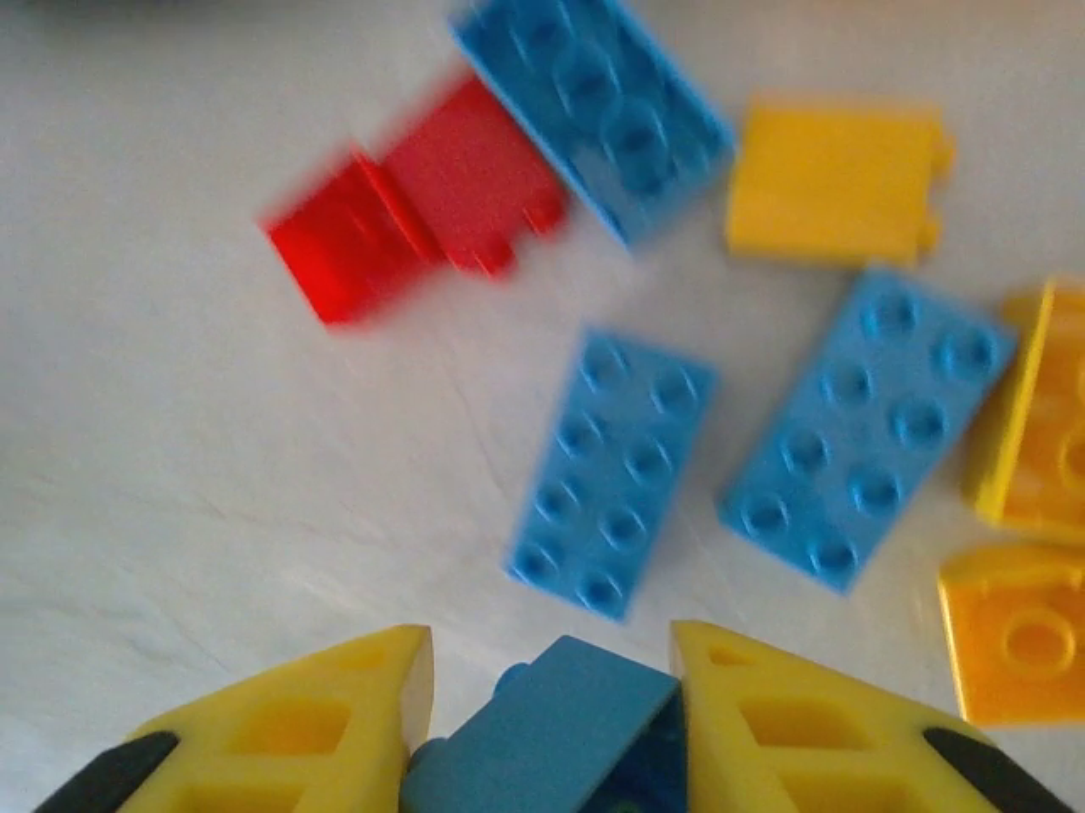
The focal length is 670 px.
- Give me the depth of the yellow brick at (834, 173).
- Approx. 0.139 m.
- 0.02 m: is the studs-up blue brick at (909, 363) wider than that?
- Yes.
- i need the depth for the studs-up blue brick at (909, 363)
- Approx. 0.134 m.
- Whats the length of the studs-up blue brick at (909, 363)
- Approx. 0.063 m.
